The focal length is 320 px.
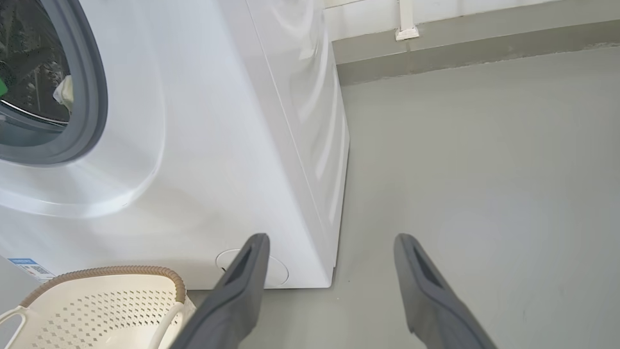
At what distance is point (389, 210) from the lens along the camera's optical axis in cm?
57.5

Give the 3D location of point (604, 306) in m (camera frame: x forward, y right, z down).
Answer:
(0.360, 0.368, 0.164)

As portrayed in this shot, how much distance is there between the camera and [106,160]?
37.7 centimetres

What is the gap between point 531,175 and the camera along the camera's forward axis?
21.47 inches

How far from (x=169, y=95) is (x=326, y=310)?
0.358m

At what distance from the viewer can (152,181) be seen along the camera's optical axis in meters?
0.362

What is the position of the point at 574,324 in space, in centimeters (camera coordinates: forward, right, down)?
(35.4, 32.3, 18.3)

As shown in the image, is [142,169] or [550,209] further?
[550,209]

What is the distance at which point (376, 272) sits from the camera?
486 mm

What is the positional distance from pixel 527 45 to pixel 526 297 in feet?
2.416

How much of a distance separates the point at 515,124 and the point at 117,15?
71.4 centimetres

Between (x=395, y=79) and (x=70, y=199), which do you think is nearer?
(x=70, y=199)

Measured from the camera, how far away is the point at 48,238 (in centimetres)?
48.7

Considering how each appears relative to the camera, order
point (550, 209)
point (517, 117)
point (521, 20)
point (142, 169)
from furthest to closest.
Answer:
point (521, 20)
point (517, 117)
point (550, 209)
point (142, 169)

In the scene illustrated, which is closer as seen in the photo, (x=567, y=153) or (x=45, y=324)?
(x=45, y=324)

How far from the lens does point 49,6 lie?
10.41 inches

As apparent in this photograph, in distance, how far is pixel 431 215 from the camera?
0.539 m

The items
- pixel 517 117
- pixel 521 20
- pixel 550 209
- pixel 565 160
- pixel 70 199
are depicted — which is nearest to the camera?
pixel 70 199

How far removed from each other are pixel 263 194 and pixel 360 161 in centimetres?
39.7

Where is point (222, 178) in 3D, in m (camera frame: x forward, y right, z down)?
(0.342, -0.093, 0.005)

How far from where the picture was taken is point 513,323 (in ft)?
1.233

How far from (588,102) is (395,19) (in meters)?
0.579

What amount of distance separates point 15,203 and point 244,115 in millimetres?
407
